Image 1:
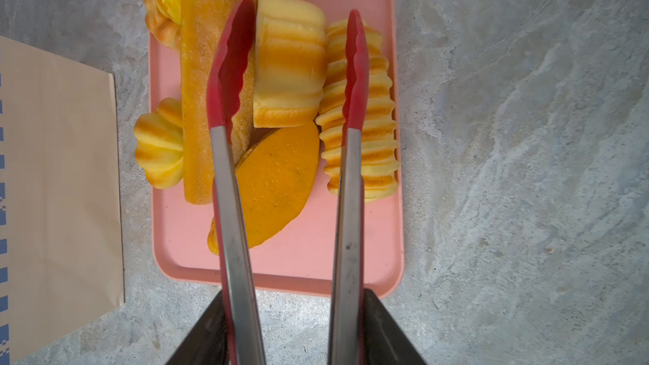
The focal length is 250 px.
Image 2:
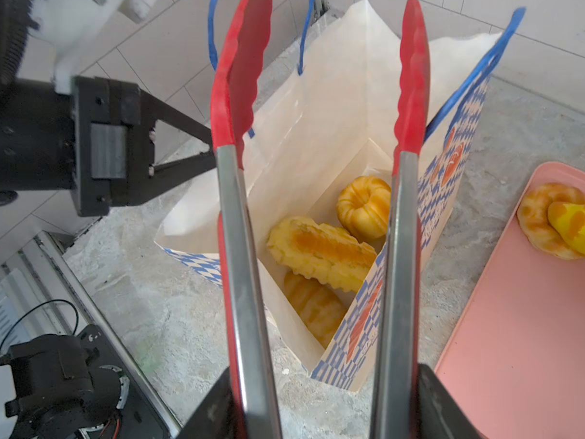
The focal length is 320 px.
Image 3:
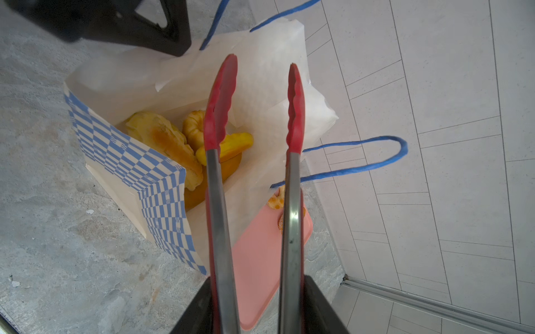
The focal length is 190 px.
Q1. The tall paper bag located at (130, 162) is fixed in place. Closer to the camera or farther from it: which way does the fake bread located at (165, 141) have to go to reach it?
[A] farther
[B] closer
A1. B

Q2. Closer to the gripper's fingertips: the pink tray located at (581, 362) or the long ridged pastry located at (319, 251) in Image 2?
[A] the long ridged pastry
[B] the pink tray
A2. A

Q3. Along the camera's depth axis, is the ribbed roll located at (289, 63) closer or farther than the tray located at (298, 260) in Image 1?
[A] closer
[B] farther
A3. A

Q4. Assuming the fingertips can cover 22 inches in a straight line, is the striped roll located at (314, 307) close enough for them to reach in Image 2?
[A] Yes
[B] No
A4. A

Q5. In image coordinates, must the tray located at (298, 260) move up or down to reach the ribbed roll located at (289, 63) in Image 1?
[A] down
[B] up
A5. B

